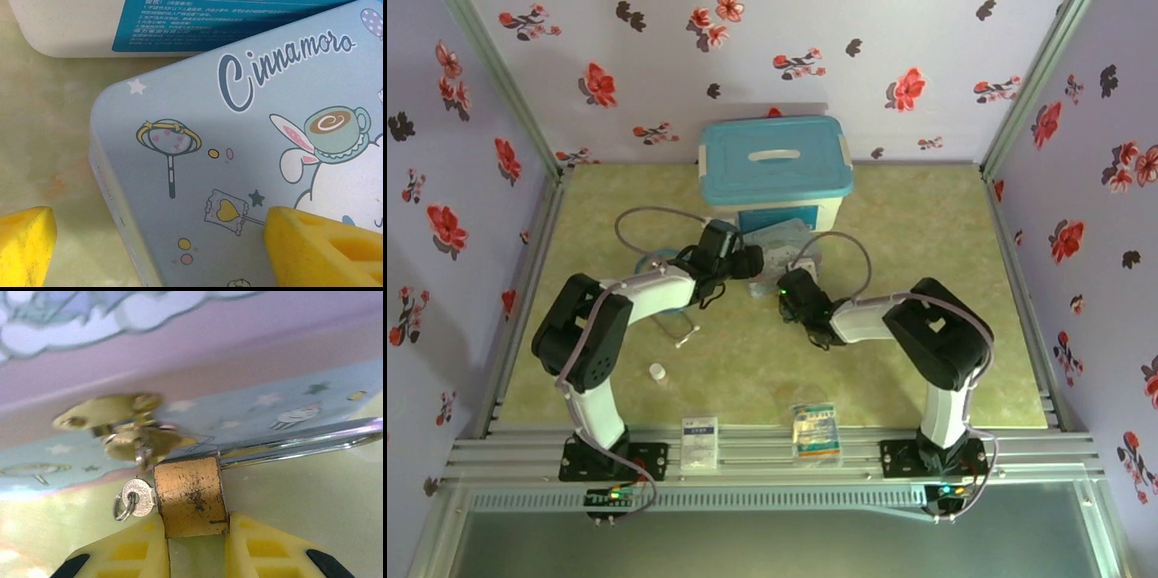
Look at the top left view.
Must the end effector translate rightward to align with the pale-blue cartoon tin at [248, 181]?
yes
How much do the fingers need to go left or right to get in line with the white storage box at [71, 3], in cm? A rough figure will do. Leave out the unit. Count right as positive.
-3
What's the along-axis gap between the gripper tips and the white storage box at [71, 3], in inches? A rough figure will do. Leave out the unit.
2
